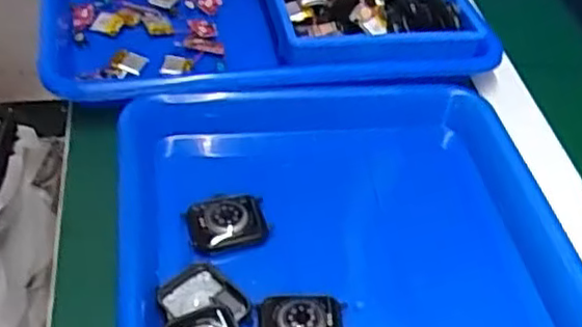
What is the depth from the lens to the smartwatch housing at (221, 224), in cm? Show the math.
Edge pixels: (187, 230), (264, 215)
True size across the line of sight ≈ 4.6 cm
Size in pixels = √((264 − 187)² + (230 − 215)²) = 78 px
Focal length ≈ 700 px
Distance from the camera = focal length × true size ÷ size in pixels = 700 × 4.6 ÷ 78 = 41.3 cm
